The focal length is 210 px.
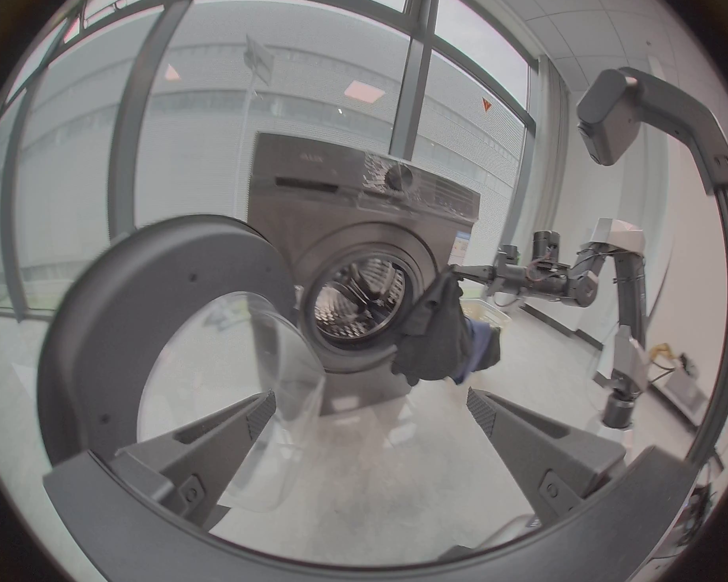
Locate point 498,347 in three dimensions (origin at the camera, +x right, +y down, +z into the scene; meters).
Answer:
(0.663, 0.281, 0.877)

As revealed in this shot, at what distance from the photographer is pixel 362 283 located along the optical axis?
839mm

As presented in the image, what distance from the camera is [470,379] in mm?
967

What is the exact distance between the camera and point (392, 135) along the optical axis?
1.021 metres

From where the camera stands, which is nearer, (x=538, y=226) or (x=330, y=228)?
(x=330, y=228)

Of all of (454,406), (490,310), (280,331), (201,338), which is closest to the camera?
(201,338)

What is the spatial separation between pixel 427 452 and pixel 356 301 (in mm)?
648

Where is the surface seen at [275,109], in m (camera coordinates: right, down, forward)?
(-0.454, -0.921, 0.778)

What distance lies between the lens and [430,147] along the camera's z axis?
3.570ft

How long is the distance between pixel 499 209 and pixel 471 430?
180.1 centimetres

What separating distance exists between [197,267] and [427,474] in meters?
0.805

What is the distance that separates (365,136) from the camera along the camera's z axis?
988 millimetres

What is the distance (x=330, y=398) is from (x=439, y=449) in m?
0.445

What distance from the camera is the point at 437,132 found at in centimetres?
104.9

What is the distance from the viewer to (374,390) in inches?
27.68

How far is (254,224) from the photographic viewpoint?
0.349m

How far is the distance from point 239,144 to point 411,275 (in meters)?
1.019

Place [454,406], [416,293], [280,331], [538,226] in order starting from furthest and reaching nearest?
1. [538,226]
2. [454,406]
3. [416,293]
4. [280,331]

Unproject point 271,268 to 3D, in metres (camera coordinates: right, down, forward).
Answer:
(-0.132, -0.032, 0.277)

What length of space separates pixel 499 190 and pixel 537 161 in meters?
0.551

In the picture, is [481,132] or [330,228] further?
[481,132]

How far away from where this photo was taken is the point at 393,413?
2.419ft

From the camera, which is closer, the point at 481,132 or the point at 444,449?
the point at 444,449
